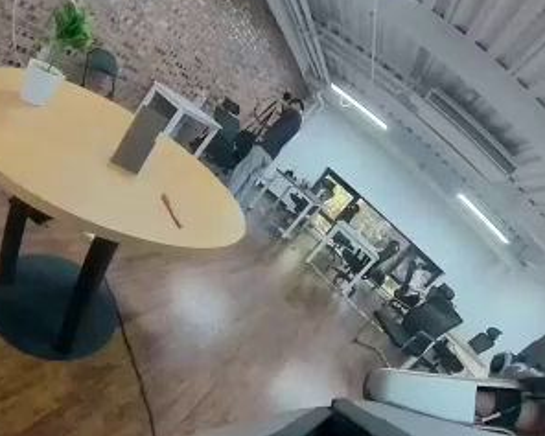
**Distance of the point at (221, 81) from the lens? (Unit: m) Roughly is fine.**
3.76 m

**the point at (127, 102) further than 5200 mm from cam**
no

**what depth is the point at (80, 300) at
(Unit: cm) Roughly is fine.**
80 cm

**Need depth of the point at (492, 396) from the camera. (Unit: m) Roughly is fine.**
0.12 m

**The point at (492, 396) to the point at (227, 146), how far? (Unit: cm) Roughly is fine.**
375 cm

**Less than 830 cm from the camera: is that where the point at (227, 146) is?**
yes

